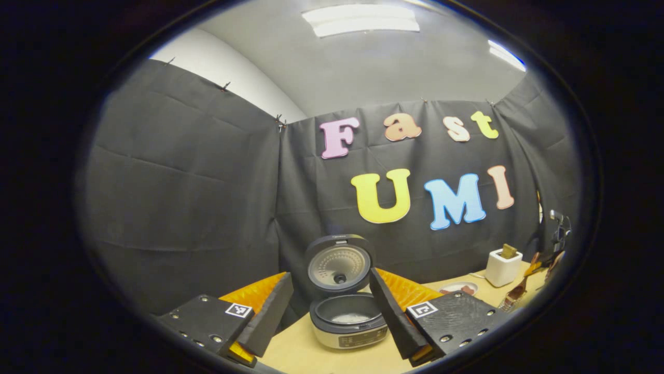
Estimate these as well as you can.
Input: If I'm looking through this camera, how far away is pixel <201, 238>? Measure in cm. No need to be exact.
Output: 58 cm
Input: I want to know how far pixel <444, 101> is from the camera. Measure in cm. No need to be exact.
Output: 91 cm
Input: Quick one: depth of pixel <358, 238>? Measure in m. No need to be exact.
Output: 0.49 m
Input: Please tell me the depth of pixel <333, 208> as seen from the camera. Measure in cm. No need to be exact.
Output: 100 cm
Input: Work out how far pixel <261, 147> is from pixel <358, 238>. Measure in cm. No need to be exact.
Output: 104 cm
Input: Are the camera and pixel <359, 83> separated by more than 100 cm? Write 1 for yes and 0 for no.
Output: 1
